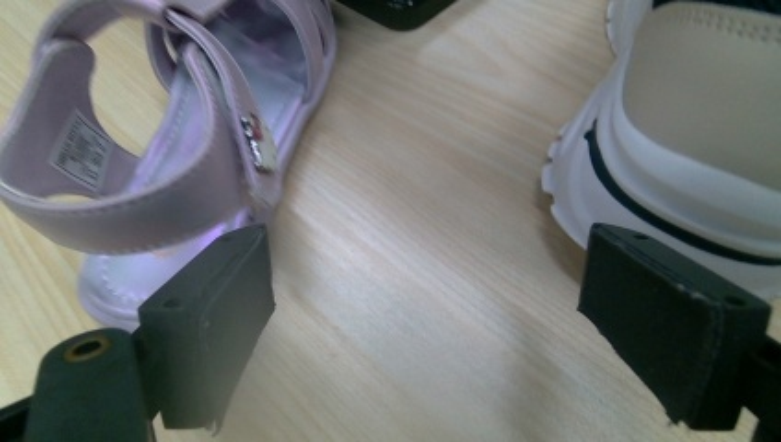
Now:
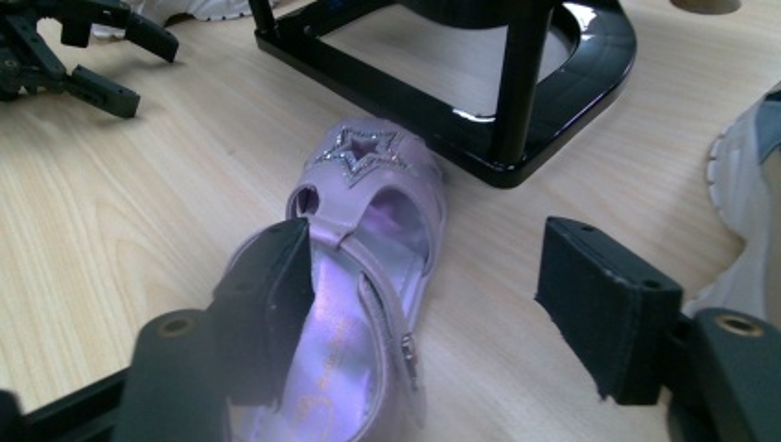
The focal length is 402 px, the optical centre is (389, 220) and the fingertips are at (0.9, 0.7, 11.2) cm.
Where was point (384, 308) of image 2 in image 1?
[220, 80]
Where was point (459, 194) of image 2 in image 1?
[355, 37]
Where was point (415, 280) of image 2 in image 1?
[294, 107]
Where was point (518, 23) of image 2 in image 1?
out of view
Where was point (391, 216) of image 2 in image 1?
[274, 50]
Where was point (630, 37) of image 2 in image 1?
out of view
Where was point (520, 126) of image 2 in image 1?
out of view
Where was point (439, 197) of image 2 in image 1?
[324, 28]
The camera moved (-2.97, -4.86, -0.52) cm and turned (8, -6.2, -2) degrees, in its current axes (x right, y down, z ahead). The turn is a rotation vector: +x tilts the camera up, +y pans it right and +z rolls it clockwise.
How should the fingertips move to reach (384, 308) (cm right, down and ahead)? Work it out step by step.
In image 1: (220, 80)
Lens distortion: small
With the camera's turn undone = (220, 80) rotated by (-8, 6.2, 2) degrees = (278, 140)
Shift in y = 140 - 308 = -168 px
Pixels from centre = 140 - 220 = -80 px
Depth = (focal length × move down - pixels from centre × move ahead) / shift = (402 × (-4.86) - (-80) × (-0.52)) / (-168) = (-1953.72 - 41.6) / (-168) = -1995.32 / (-168) = 11.9 cm
Right of the camera = (x - centre x) × depth / focal length = (384 - 389) × 11.9 / 402 = -0.1 cm
Down from the camera = (y - centre y) × depth / focal length = (308 - 220) × 11.9 / 402 = 2.6 cm
Offset = (right, down, depth) - fingertips = (-0.1, 2.6, 11.9) - (0.9, 0.7, 11.2) = (-1.0, 1.9, 0.7) cm
Between the fingers? no
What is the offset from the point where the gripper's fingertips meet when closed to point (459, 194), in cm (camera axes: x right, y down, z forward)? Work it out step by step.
In image 1: (355, 37)
Lens distortion: small
With the camera's turn undone = (355, 37) rotated by (-8, 6.2, 2) degrees = (404, 101)
Shift in y = 101 - 194 = -93 px
Pixels from centre = 101 - 220 = -119 px
Depth = (focal length × move down - pixels from centre × move ahead) / shift = (402 × (-4.86) - (-119) × (-0.52)) / (-93) = (-1953.72 - 61.88) / (-93) = -2015.6 / (-93) = 21.7 cm
Right of the camera = (x - centre x) × depth / focal length = (459 - 389) × 21.7 / 402 = 3.8 cm
Down from the camera = (y - centre y) × depth / focal length = (194 - 220) × 21.7 / 402 = -1.4 cm
Offset = (right, down, depth) - fingertips = (3.8, -1.4, 21.7) - (0.9, 0.7, 11.2) = (2.9, -2.1, 10.5) cm
Between the fingers? no
